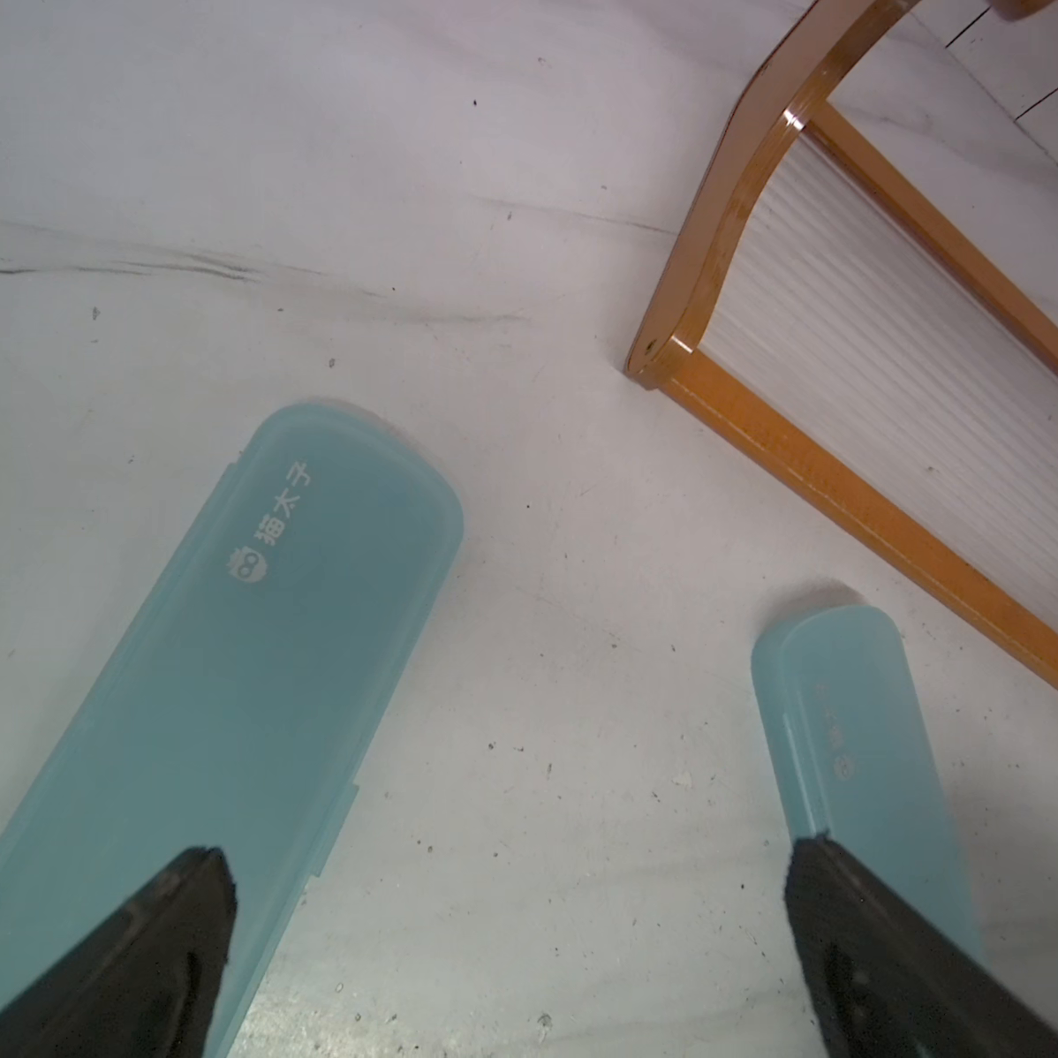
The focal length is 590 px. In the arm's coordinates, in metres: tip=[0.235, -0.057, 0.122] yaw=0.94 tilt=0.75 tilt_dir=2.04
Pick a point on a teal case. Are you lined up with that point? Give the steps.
Teal case: pixel (218, 736)
Where the gripper would land if lowered vertically: (367, 762)
Offset right in the picture ≈ -0.042 m
Offset up in the picture ≈ 0.010 m
Picture right, in the arm's axes = (cos(yaw), sin(yaw)) = (cos(0.94), sin(0.94)) = (0.590, 0.808)
Picture up, in the arm's axes = (-sin(yaw), cos(yaw)) = (-0.808, 0.590)
Move = offset right × picture right + offset up × picture up = -0.042 × (0.590, 0.808) + 0.010 × (-0.808, 0.590) = (-0.033, -0.028) m
Target = tip + move = (0.235, -0.057) + (-0.033, -0.028) = (0.202, -0.085) m
Length of the move = √((-0.033)² + (-0.028)²) = 0.043 m
Lined up (within 0.02 m)? 0.043 ≥ 0.02, so no
